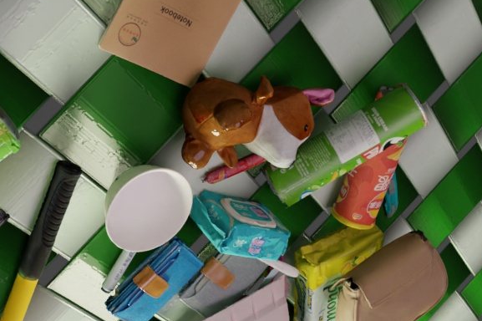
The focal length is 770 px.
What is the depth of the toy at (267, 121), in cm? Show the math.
Endpoints: (183, 102), (332, 100)
Physical span ≈ 19.2 cm
Span in pixels = √((332 - 183)² + (102 - 100)²) = 149 px
Distance = focal length × physical span / span in pixels = 770 × 19.2 / 149 = 99.2 cm
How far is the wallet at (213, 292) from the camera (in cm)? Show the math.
Endpoints: (257, 260), (202, 316)
Physical span ≈ 11.7 cm
Span in pixels = √((257 - 202)² + (316 - 260)²) = 78 px
Distance = focal length × physical span / span in pixels = 770 × 11.7 / 78 = 115.5 cm
